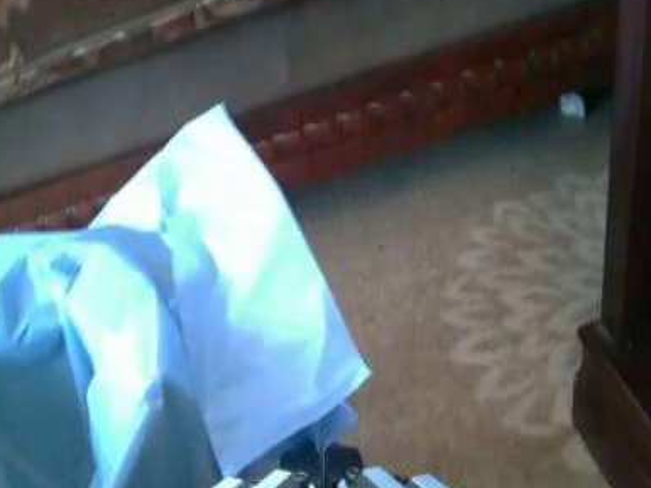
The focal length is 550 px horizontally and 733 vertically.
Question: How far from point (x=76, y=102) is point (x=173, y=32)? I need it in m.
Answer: Roughly 0.163 m

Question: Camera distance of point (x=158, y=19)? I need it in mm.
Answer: Roughly 548 mm

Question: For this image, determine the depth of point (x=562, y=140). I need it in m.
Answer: Roughly 0.829 m

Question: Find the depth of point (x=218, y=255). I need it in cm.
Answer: Roughly 22.8 cm

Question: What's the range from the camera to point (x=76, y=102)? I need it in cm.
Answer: Roughly 64.1 cm

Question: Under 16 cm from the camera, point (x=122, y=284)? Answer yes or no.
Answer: No

